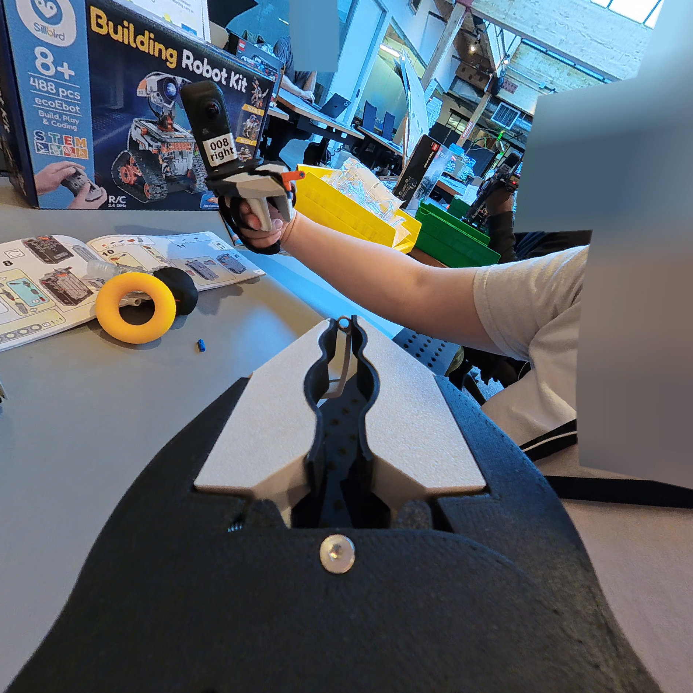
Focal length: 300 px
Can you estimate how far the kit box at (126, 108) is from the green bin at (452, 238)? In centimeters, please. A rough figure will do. Best guess: 77 centimeters.
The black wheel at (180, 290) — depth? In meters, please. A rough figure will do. 0.31 meters.
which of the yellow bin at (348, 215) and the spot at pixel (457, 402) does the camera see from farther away Farther: the yellow bin at (348, 215)
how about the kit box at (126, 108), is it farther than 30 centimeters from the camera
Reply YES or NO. YES
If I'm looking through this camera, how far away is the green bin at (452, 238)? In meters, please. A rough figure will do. It's 0.87 meters away.
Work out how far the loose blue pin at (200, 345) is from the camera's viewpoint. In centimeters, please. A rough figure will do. The loose blue pin at (200, 345) sits about 32 centimeters away.
